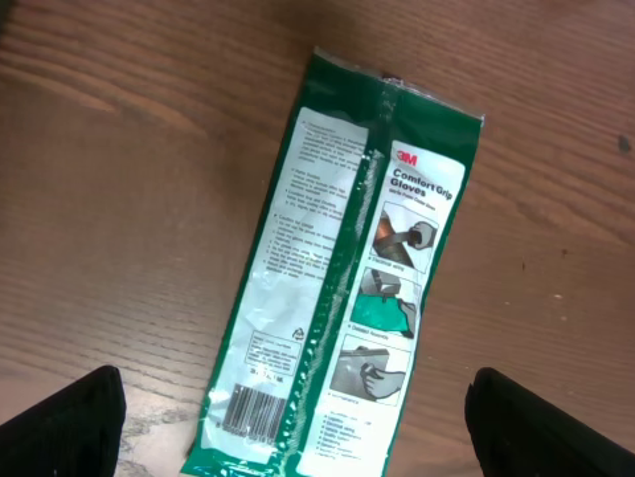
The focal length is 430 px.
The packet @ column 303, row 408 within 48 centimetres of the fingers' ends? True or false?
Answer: True.
